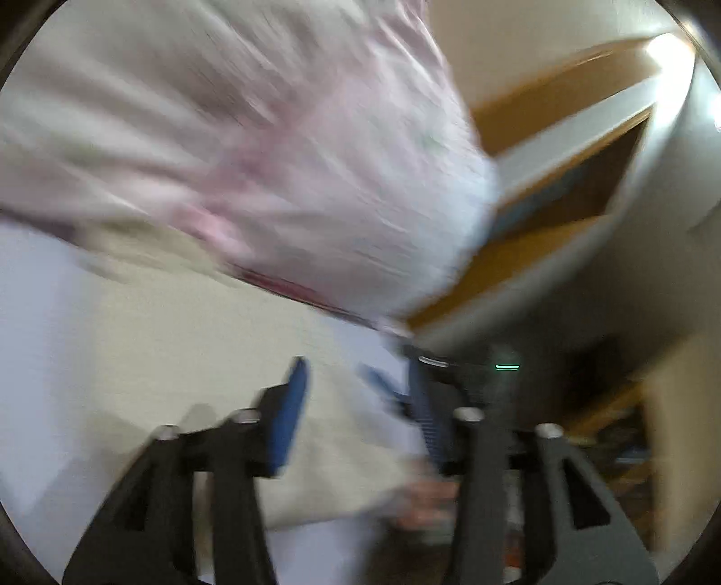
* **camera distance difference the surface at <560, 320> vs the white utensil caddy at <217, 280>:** no white utensil caddy in this image
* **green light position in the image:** <507, 367>
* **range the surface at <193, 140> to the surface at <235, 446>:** 195 millimetres
